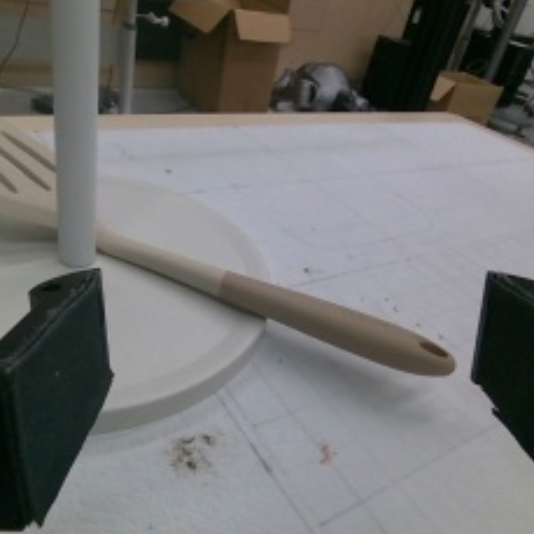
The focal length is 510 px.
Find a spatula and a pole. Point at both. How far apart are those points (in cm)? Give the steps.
Spatula: at (239, 285), depth ≈ 25.8 cm
Pole: at (75, 124), depth ≈ 22.3 cm
Offset across the image ≈ 10.2 cm
Depth offset = 25.8 - 22.3 = 3.5 cm
Distance = √(offset across the image² + depth offset²) = √(10.2² + 3.5²) = 10.8 cm
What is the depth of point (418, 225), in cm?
41.3
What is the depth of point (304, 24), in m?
2.947
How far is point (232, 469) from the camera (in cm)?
19.7
